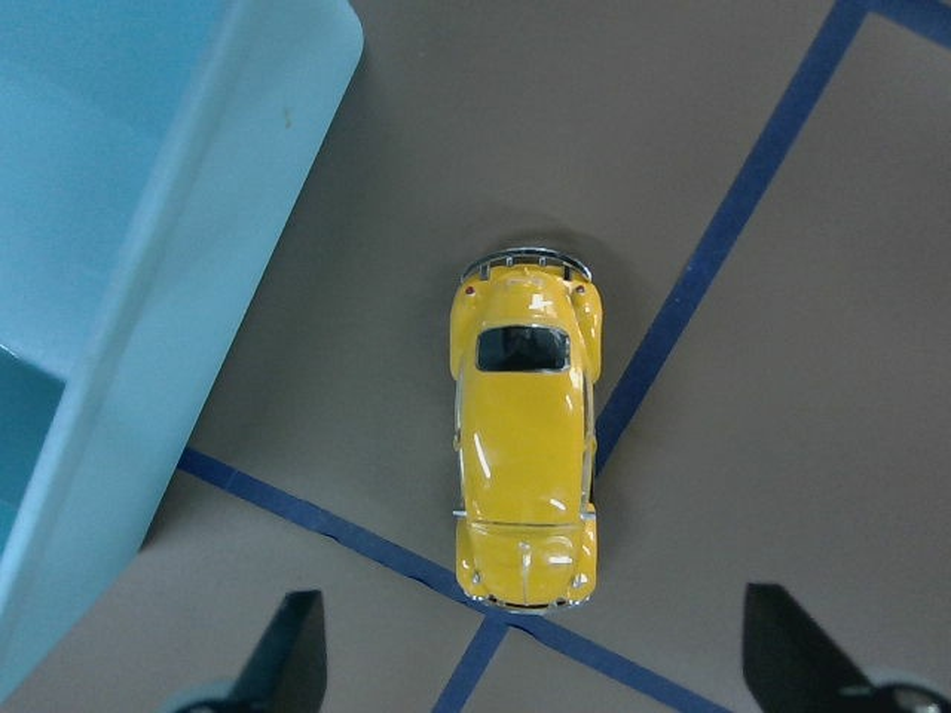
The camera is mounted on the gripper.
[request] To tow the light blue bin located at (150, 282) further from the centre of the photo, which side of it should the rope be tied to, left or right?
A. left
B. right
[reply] A.
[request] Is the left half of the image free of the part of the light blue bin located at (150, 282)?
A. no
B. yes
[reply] A.
